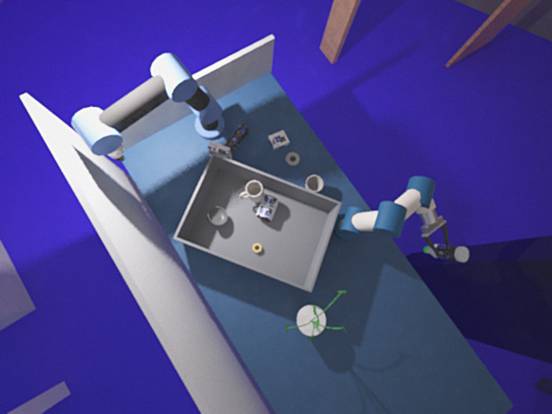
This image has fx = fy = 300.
nearer the camera? the box at x=236, y=137 or the bottle at x=449, y=252 -> The bottle.
nearer the camera? pixel x=106, y=323 or the can at x=267, y=208 -> The can at x=267, y=208.
nearer the camera? pixel x=176, y=394 or pixel x=305, y=225 -> Pixel x=305, y=225.
nearer the camera? pixel x=379, y=216 or pixel x=417, y=389 -> Pixel x=379, y=216.
I'm checking: pixel x=188, y=222 further than 7.5ft from the camera? Reply YES or NO. -> NO.
Depth reading at pixel x=315, y=285? In feet, please. -> 4.6ft.
How long would a straight line from the box at x=236, y=137 to the can at x=267, y=208 be? In feet, please. -> 1.3ft.
